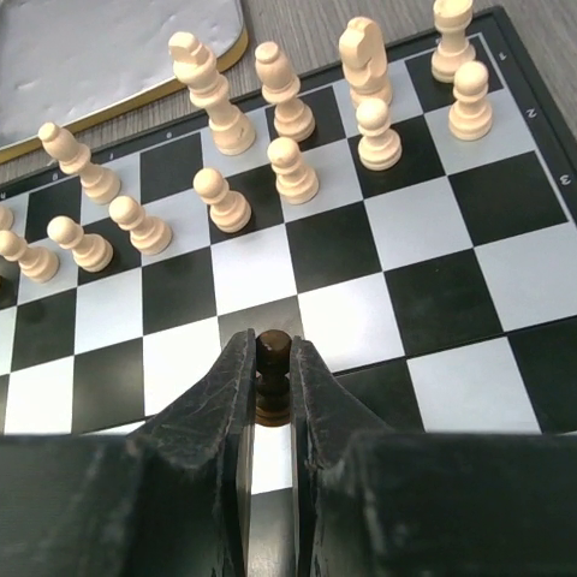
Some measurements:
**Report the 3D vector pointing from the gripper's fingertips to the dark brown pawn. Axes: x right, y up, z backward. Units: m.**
[0.001, 0.003, 0.005]

